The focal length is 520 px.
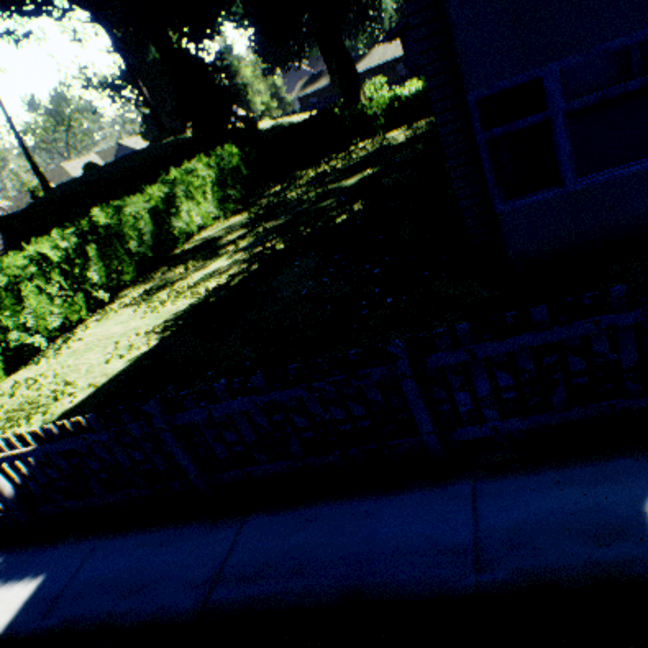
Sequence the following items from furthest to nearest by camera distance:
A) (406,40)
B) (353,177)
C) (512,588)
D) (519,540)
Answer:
(406,40)
(353,177)
(519,540)
(512,588)

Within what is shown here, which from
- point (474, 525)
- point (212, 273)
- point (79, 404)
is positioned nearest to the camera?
point (474, 525)

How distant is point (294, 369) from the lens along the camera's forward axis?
4.68 meters

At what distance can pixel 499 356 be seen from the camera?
4.14 m

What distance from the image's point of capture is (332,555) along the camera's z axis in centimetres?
415

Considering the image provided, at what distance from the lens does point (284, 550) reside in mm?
4428

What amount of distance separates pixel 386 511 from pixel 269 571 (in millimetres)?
1070

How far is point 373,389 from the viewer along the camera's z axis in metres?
4.58

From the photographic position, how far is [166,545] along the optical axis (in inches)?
203

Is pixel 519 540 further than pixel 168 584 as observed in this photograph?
No

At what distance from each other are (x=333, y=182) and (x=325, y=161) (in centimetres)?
832

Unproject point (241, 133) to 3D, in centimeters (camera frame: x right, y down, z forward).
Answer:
(-458, -1099, 3205)

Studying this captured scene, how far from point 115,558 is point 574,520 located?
4316mm

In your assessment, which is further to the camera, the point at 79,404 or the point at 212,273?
the point at 212,273

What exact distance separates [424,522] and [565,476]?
3.82 feet

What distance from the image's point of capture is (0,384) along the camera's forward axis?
13313 millimetres

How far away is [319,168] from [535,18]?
71.5 ft

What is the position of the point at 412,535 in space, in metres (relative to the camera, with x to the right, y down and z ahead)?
(0.70, 1.67, 3.98)

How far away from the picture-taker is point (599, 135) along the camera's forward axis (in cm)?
1258

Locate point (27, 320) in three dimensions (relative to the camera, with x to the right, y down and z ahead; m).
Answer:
(-7.31, -0.02, 14.08)

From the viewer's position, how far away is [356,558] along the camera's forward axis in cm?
402

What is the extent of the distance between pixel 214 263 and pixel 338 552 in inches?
520

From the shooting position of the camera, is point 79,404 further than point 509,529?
Yes
